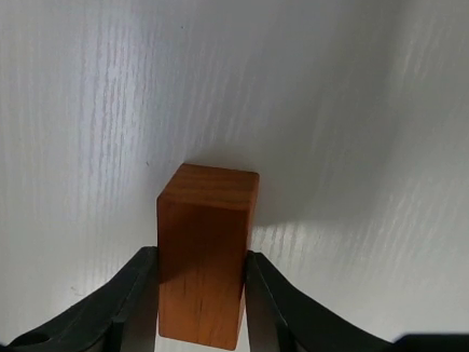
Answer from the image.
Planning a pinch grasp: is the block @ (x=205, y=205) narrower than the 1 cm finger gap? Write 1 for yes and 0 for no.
0

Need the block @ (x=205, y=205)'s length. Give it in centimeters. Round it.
~6 cm

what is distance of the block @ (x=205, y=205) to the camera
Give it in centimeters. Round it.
~13 cm

